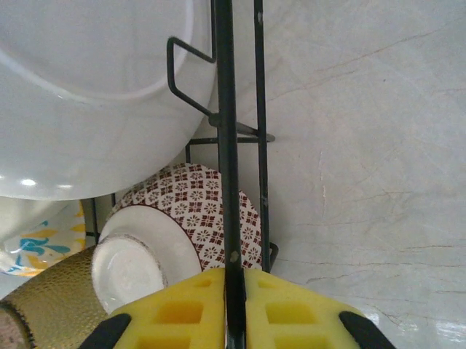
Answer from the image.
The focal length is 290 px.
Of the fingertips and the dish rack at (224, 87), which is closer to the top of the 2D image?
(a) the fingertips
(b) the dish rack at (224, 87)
b
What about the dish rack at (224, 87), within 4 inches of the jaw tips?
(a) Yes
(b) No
a
